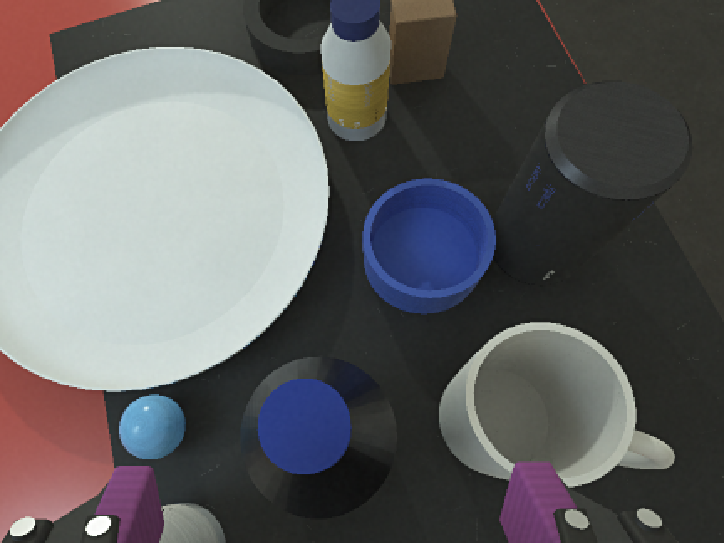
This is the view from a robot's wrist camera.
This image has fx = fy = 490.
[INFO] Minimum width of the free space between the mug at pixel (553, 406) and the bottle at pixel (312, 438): 3 cm
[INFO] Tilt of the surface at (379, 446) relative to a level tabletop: 59 degrees
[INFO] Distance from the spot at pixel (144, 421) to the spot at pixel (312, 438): 17 cm
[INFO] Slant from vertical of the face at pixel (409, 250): 90 degrees
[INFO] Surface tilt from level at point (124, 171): 0 degrees
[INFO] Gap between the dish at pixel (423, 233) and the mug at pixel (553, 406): 4 cm
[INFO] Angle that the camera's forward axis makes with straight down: 22 degrees
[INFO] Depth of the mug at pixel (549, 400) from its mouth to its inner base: 9 cm
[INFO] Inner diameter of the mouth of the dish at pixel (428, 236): 7 cm
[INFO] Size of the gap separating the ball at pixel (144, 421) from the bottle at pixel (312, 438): 6 cm
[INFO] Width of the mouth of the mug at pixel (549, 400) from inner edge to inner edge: 7 cm
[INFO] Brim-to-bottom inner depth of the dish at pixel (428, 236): 3 cm
